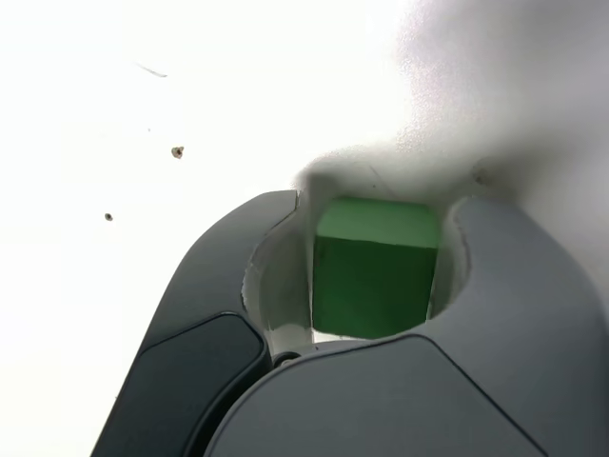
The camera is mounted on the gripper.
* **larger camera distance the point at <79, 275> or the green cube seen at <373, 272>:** point at <79, 275>
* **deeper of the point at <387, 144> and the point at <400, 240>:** point at <387, 144>
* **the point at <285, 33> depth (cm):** 13.5
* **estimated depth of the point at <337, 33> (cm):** 13.1
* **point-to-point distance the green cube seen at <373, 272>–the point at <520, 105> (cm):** 7.7
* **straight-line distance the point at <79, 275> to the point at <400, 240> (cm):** 18.8
